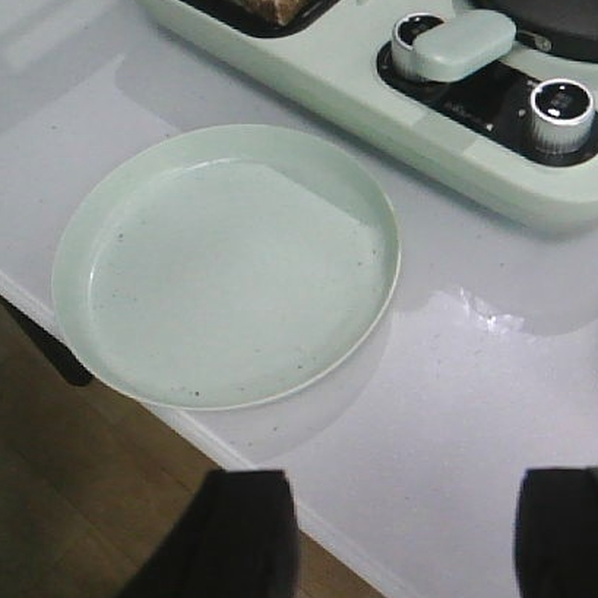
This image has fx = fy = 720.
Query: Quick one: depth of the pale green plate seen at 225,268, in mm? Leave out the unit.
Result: 402
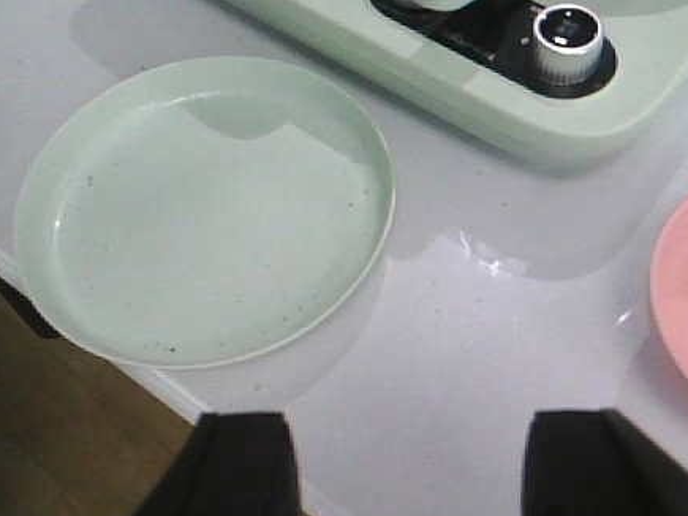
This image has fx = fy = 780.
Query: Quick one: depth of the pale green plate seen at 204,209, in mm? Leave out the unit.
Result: 402
